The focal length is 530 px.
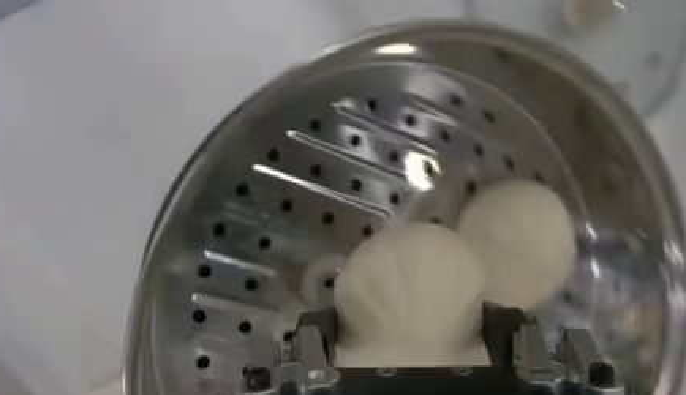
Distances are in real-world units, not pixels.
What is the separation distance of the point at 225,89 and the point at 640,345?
1.129 feet

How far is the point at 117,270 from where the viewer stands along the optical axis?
0.40m

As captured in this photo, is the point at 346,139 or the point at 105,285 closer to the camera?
the point at 346,139

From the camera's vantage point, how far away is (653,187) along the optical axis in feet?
0.92

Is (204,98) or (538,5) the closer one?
(204,98)

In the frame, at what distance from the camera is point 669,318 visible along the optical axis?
0.29 metres

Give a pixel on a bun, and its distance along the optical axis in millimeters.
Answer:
(411,286), 214 millimeters

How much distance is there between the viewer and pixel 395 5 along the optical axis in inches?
17.86

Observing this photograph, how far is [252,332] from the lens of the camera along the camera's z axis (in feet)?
0.93

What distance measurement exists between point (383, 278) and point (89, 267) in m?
0.27

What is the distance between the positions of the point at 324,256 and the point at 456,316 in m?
0.10

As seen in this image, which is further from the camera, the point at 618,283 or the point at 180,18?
the point at 180,18

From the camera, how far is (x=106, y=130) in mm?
395

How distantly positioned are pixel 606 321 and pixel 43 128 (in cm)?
40.7

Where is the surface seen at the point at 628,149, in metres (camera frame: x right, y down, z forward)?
(0.158, -0.027, 0.276)

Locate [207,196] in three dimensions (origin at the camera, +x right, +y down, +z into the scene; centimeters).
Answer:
(-6.7, 0.0, 27.0)

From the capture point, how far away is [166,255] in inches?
10.31

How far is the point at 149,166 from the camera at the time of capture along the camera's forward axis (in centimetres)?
40.3
